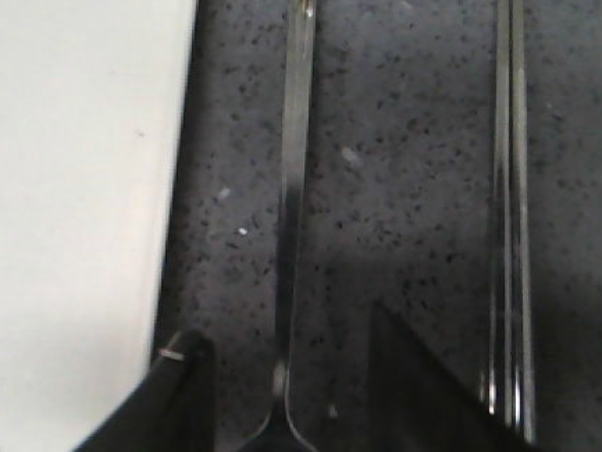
* **pixel <70, 242> depth value (metres):** 0.184
* **pixel <18, 171> z-depth (metres):** 0.184
* **Distance (pixel <70, 242>, pixel <18, 171>) (metres):** 0.024
* **dist pixel <138, 189> to pixel <171, 378> (metres):** 0.100
* **depth difference (pixel <524, 71> farther than pixel <171, 378>) (metres):** 0.107
* **measured depth of pixel <307, 182> (metres):** 0.194
